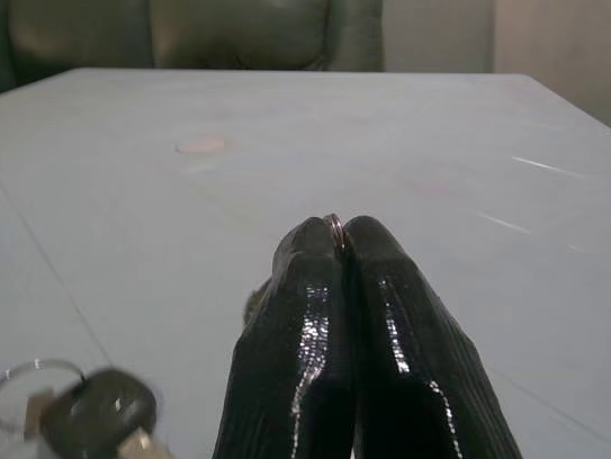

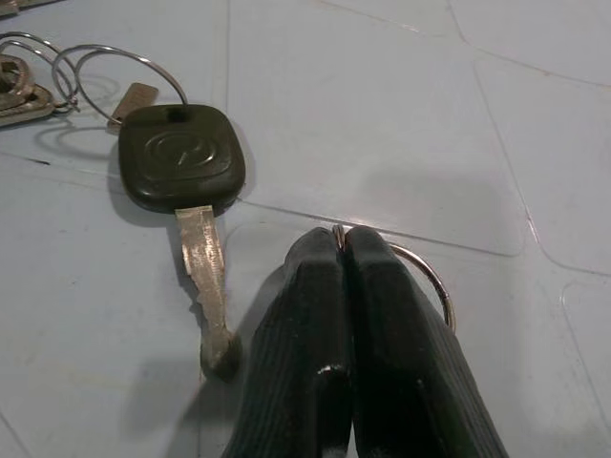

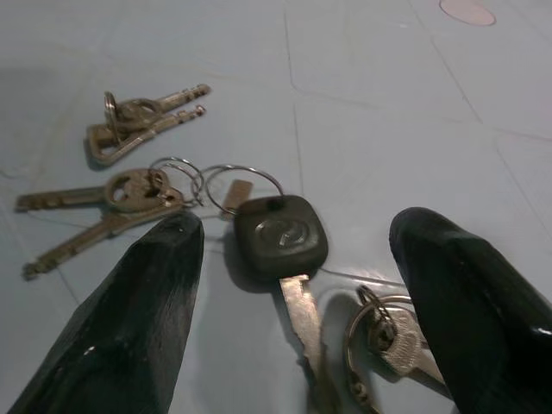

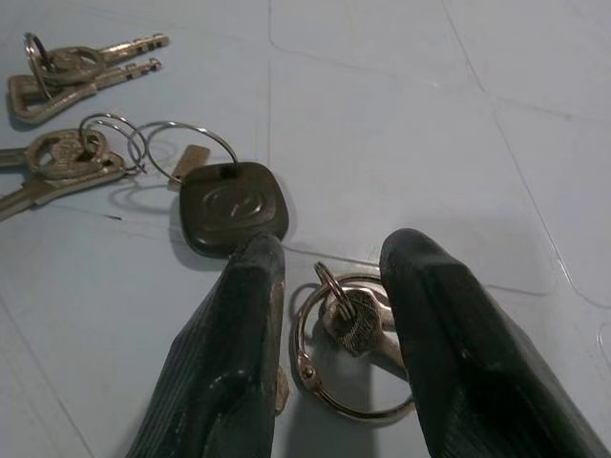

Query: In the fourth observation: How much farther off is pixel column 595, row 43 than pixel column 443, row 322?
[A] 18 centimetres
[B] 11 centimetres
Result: A
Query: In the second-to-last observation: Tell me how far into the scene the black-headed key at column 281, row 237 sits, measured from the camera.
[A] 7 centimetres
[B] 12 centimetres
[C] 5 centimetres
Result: B
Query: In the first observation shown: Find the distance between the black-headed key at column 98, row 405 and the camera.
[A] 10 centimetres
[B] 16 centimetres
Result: B
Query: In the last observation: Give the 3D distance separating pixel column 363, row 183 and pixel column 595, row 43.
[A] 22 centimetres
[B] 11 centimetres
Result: A
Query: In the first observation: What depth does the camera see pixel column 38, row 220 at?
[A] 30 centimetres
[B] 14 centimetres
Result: A
